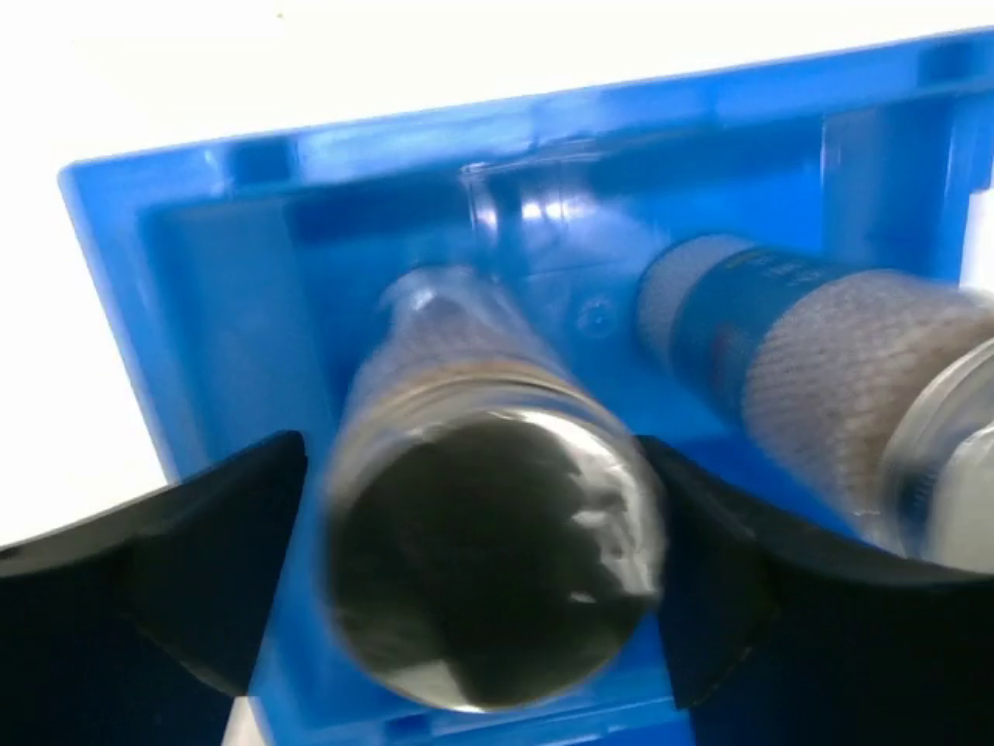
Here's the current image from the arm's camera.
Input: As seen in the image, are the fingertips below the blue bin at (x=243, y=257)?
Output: Yes.
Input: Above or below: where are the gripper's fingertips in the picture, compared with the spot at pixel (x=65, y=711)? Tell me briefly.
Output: In the picture, the gripper's fingertips are above the spot at pixel (x=65, y=711).
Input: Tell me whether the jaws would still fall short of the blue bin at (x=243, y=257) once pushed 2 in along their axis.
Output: Yes
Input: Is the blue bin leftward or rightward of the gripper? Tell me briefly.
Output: The blue bin? left.
